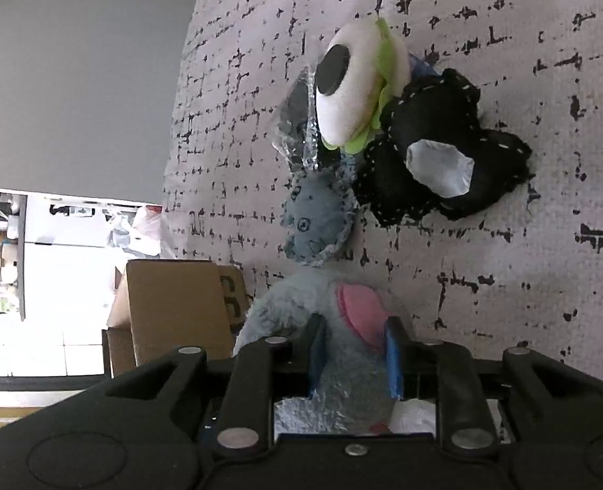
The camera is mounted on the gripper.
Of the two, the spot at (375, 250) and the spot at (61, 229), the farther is the spot at (61, 229).
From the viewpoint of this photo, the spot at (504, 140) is 12 cm away.
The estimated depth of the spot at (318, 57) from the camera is 25 cm.
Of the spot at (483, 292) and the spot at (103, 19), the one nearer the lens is the spot at (483, 292).
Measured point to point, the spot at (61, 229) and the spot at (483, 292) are 250 cm apart.
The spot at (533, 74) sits 12 cm from the camera.
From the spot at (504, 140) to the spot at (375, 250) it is 9 cm.
